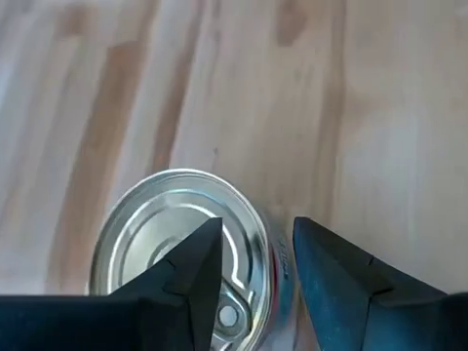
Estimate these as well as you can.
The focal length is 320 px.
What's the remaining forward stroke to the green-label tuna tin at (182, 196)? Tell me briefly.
I'd say 40 mm.

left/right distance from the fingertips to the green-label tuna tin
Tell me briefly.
34 mm left.

